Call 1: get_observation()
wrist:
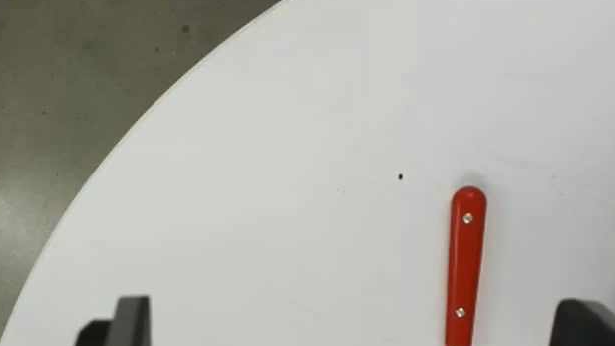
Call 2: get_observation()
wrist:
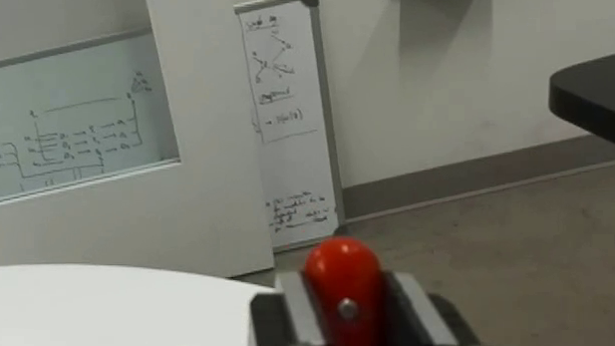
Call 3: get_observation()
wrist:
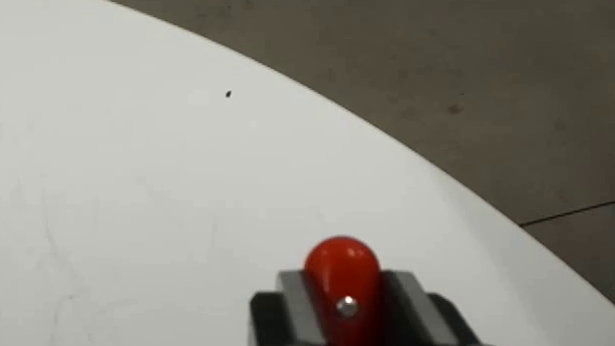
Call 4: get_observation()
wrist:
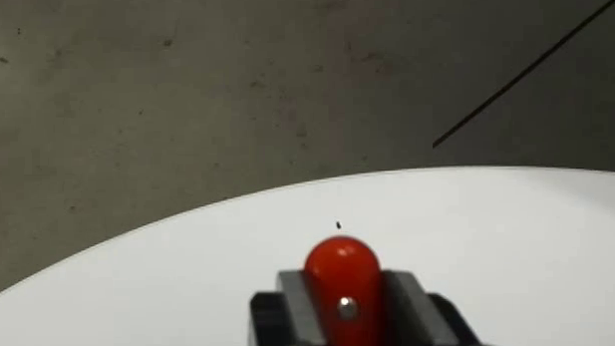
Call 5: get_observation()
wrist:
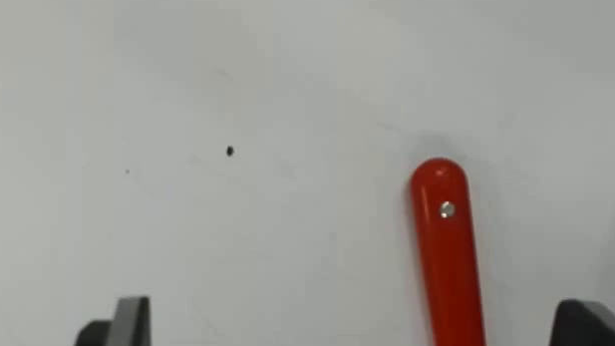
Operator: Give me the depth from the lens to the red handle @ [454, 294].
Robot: Roughly 0.236 m from the viewpoint.
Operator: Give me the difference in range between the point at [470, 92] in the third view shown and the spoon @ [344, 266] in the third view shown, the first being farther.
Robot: About 1.451 m.
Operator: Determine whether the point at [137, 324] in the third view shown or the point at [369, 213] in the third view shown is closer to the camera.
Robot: The closer one is the point at [137, 324] in the third view shown.
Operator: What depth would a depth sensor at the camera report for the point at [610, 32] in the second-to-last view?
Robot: Depth: 1.327 m.
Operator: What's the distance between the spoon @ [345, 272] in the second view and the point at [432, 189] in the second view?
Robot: 1.874 m
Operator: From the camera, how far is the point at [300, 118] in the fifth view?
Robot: 0.250 m or so.
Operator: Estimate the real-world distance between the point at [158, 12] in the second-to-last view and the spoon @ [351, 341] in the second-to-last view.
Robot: Somewhere around 1.375 m.
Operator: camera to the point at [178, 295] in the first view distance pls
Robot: Maybe 0.449 m.
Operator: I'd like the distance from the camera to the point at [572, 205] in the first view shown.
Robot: Looks like 0.402 m.
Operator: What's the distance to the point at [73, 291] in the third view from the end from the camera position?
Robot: Roughly 0.244 m.
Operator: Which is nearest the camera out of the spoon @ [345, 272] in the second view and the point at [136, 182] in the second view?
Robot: It looks like the spoon @ [345, 272] in the second view is nearer.
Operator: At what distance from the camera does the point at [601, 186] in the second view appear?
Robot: I'd say 1.988 m.
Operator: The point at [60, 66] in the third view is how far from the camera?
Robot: It's about 0.319 m away.
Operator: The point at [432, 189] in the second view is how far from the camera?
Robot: 2.005 m from the camera.
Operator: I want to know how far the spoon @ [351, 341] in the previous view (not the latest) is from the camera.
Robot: It's about 0.159 m away.
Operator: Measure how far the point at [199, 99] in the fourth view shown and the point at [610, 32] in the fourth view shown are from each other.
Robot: They're about 0.701 m apart.
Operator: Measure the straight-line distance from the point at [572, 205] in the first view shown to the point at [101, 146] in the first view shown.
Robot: I'd say 0.998 m.
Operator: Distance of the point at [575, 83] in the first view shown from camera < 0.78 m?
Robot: yes
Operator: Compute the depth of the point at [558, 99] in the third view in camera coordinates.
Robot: Close to 1.658 m.
